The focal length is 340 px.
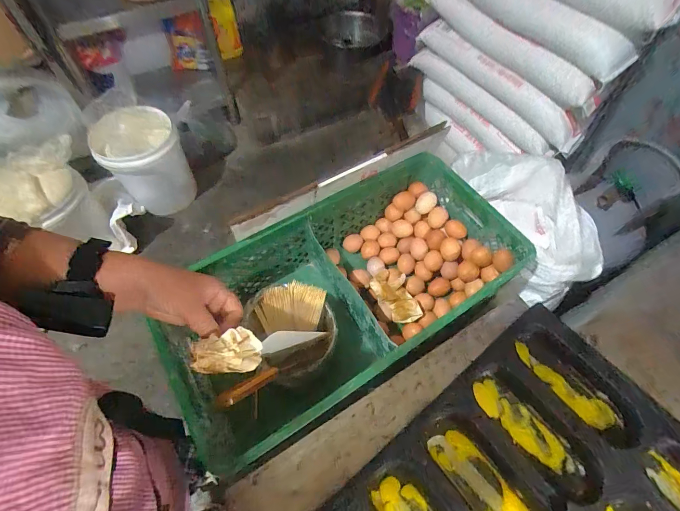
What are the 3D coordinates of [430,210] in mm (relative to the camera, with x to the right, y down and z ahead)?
(211, -104, 791)

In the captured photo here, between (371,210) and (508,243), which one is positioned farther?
(371,210)

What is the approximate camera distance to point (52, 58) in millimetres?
1148

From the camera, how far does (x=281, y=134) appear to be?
1719mm

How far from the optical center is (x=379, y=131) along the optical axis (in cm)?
189.4

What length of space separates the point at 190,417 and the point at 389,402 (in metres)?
0.294

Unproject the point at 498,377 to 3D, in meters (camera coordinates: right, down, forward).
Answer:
(0.232, 0.179, 0.500)

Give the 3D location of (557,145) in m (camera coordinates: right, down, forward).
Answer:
(0.757, -0.382, 1.182)

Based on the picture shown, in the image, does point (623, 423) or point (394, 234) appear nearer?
point (623, 423)

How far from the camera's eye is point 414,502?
425 millimetres

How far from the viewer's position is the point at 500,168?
948 millimetres

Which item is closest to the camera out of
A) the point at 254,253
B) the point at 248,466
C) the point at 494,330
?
the point at 248,466

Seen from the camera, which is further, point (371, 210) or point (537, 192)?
point (537, 192)

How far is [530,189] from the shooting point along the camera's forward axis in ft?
3.051

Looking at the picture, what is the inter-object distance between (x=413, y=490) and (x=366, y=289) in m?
0.376

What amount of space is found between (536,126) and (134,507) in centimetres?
148.7

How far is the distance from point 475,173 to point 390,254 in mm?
364

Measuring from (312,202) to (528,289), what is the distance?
20.45 inches

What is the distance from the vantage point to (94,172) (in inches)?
54.78

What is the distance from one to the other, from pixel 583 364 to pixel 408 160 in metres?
0.498

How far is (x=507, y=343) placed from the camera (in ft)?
1.720

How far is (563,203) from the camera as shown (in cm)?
86.6

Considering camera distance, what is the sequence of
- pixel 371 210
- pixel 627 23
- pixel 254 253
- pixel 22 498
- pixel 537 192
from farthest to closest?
pixel 627 23 → pixel 537 192 → pixel 371 210 → pixel 254 253 → pixel 22 498
